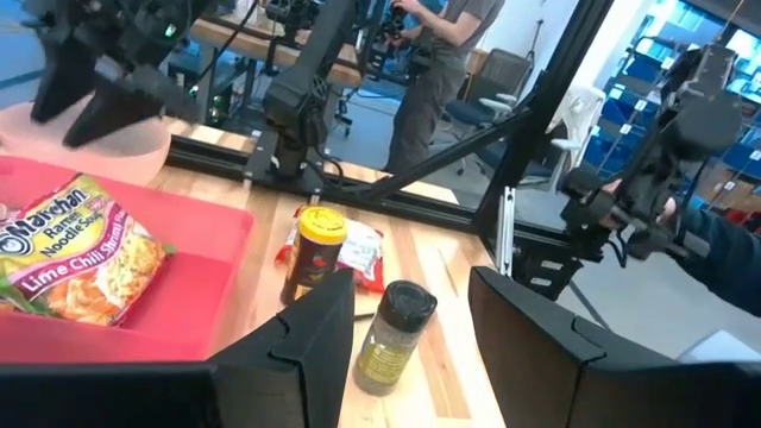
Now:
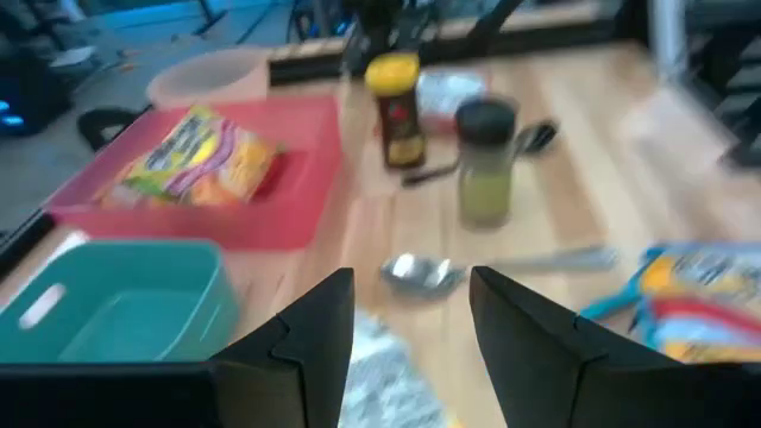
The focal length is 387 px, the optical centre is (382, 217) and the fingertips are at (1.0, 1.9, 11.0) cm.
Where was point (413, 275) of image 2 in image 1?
out of view
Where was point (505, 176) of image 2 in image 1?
[409, 356]
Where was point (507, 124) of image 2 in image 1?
[427, 318]
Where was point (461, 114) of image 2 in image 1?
[392, 296]
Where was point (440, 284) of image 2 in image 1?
out of view
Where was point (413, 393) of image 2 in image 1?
out of view
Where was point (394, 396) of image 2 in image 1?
out of view
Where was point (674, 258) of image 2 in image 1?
out of view
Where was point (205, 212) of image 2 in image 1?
[67, 323]
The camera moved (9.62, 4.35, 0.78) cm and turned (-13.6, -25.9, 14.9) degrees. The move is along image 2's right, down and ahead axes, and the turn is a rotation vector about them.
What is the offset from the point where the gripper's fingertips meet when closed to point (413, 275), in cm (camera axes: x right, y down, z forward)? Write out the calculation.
Same point in image 1: out of view, so can't triangulate
Estimated depth ~ 29.2 cm
Right of the camera = (x - centre x) * depth / focal length = (413 - 382) * 29.2 / 387 = 2.3 cm
Down from the camera = (y - centre y) * depth / focal length = (275 - 217) * 29.2 / 387 = 4.4 cm
Offset = (right, down, depth) - fingertips = (2.3, 4.4, 29.2) - (1.0, 1.9, 11.0) = (1.3, 2.5, 18.2) cm
Between the fingers? no
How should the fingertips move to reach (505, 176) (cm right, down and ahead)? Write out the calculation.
Same point in image 1: (409, 356)
Lens distortion: small
Without the rotation = (409, 356) rotated by (13.6, 25.9, -14.9) degrees = (625, 235)
Parallax in x = 625 - 505 = 120 px
Pixels from centre = 625 - 382 = 243 px
Depth = (focal length * move right - pixels from centre * move ahead) / parallax = (387 * 9.62 - 243 * 0.78) / 120 = (3722.94 - 189.54) / 120 = 3533.4 / 120 = 29.4 cm
Right of the camera = (x - centre x) * depth / focal length = (505 - 382) * 29.4 / 387 = 9.3 cm
Down from the camera = (y - centre y) * depth / focal length = (176 - 217) * 29.4 / 387 = -3.1 cm
Offset = (right, down, depth) - fingertips = (9.3, -3.1, 29.4) - (1.0, 1.9, 11.0) = (8.3, -5.0, 18.4) cm
Between the fingers? no
